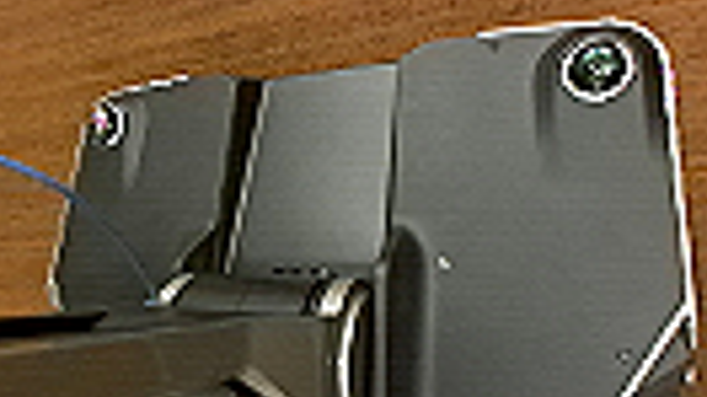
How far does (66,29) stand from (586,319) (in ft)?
3.618

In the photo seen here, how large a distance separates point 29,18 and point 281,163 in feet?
2.898

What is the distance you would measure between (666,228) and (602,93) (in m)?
0.120

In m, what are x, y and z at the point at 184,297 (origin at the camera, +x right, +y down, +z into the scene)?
(-0.132, 0.078, 0.376)

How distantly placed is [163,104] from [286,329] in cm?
38.9

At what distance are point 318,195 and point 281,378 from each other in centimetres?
24.3

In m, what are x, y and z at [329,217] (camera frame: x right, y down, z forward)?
(-0.024, 0.019, 0.491)

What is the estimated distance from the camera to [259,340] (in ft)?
0.896

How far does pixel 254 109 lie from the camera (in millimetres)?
562

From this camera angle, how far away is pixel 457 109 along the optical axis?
447 mm

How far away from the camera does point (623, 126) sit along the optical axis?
394 mm

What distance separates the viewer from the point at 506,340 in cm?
38.0

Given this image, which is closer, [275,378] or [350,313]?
[275,378]

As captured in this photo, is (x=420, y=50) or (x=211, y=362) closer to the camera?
(x=211, y=362)

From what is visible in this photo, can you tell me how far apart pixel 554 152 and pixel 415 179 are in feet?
0.393

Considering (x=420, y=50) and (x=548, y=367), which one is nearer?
(x=548, y=367)

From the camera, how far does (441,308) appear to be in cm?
39.9

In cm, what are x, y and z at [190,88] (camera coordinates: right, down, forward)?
(-19.0, -12.8, 57.2)

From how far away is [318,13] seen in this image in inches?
31.24

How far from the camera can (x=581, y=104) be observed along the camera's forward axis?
0.410 meters

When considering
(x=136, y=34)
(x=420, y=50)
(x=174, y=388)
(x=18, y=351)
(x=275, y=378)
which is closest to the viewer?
(x=18, y=351)

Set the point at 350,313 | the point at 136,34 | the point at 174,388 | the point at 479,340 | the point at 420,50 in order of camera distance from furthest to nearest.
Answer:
the point at 136,34 > the point at 420,50 > the point at 479,340 > the point at 350,313 > the point at 174,388

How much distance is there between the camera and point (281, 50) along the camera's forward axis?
2.643 feet
